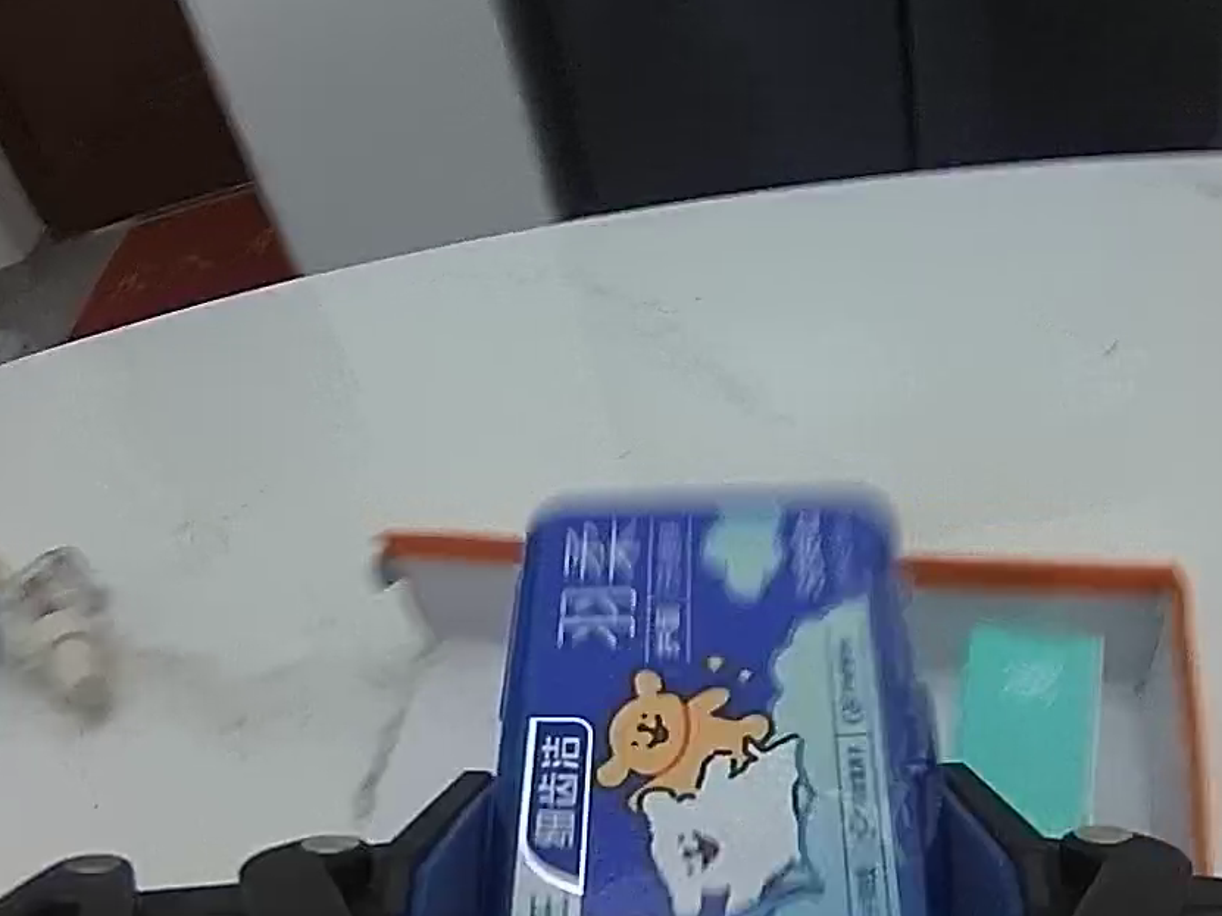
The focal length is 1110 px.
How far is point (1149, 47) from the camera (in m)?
1.133
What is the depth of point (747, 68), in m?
1.158
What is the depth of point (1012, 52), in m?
1.146
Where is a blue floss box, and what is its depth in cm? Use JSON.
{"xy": [713, 900], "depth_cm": 11.5}
